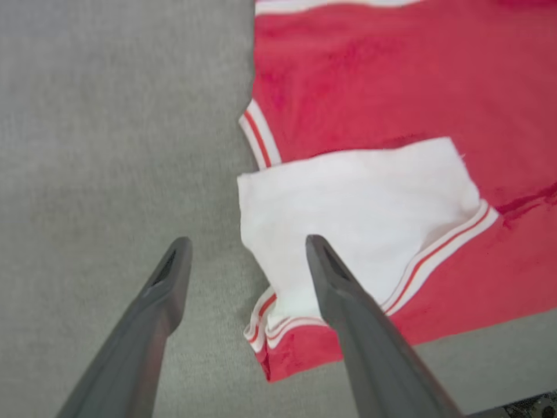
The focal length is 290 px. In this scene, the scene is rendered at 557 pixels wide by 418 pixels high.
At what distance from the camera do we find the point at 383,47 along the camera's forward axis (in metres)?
0.20

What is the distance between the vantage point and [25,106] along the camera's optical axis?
177 mm

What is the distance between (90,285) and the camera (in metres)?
0.18

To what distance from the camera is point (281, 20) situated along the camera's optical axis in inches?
7.30

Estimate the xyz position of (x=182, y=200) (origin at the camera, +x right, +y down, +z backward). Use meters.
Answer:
(-0.063, -0.006, -0.182)

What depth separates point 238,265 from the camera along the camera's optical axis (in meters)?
0.19

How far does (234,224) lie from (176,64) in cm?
11.8

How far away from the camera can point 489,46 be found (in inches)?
8.01

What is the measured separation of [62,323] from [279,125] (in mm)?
198

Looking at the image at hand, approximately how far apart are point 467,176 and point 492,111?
4.9 cm

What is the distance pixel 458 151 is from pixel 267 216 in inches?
5.38

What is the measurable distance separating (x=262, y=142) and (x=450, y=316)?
18.2 cm

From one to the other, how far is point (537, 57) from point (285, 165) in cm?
20.0

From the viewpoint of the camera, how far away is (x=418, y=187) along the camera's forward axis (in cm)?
19.8

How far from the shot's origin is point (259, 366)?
201 mm

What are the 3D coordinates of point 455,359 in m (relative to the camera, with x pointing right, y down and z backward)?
(0.128, 0.110, -0.219)

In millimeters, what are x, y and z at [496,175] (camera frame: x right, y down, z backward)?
(149, -23, -205)

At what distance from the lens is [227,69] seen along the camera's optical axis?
0.622ft
